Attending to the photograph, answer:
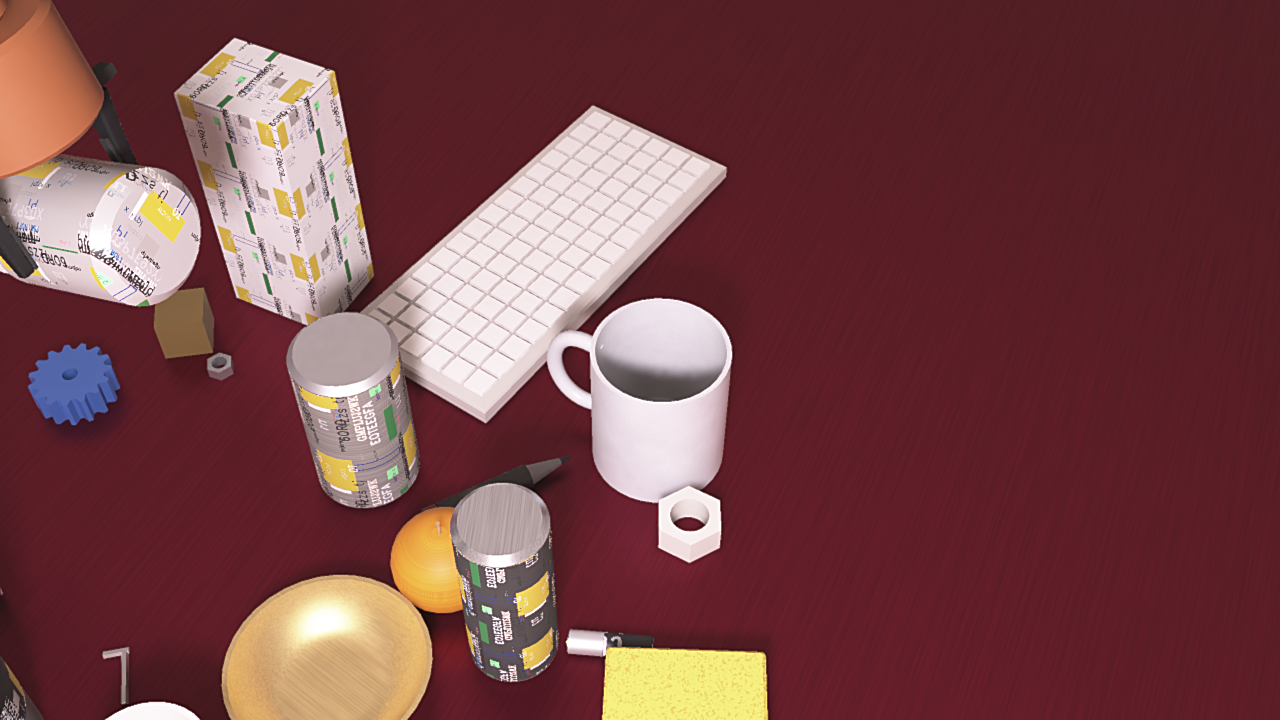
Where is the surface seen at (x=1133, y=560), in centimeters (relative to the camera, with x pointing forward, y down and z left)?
(88.0, 12.6, -31.1)

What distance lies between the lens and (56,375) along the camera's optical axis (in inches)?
37.06

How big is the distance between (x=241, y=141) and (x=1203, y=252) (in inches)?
27.67

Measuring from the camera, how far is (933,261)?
1.049 metres

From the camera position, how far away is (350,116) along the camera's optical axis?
45.27 inches

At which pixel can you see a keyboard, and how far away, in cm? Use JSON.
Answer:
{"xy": [539, 258], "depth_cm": 102.3}

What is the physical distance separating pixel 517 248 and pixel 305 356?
0.246 m

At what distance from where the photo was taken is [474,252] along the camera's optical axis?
1.026 m

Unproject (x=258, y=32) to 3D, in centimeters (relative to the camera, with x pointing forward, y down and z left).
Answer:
(122.1, -28.6, 33.4)

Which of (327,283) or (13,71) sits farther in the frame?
(327,283)

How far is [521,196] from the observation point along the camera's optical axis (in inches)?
42.11

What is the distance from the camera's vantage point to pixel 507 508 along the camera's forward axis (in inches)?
29.12

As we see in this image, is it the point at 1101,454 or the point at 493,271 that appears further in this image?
the point at 493,271

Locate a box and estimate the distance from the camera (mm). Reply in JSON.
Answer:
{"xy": [278, 180], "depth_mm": 890}

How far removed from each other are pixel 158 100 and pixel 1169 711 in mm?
894

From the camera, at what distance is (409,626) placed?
82.0 cm

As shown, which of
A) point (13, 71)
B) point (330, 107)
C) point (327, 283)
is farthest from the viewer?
point (327, 283)

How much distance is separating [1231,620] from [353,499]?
0.549 m

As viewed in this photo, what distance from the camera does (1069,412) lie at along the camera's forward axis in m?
0.956
